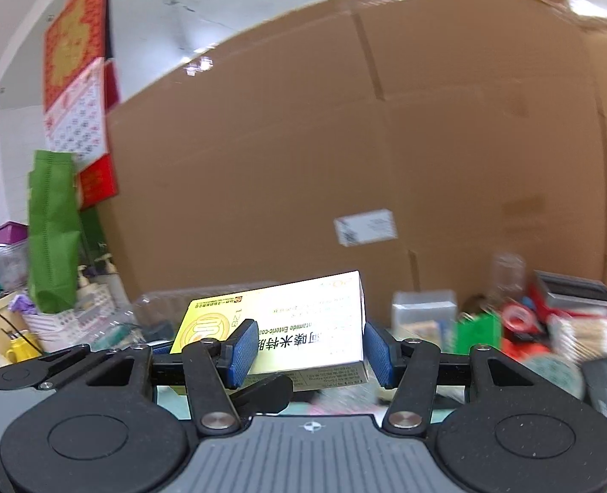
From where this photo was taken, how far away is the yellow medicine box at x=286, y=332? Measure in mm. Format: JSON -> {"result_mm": 146}
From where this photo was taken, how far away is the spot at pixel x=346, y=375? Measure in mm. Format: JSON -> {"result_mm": 128}
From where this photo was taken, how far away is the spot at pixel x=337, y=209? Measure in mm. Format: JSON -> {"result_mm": 452}
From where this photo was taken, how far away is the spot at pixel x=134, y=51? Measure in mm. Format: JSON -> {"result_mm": 1172}
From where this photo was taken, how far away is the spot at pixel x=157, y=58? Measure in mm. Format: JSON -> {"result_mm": 1289}
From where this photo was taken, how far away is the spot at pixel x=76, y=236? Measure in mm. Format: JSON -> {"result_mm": 612}
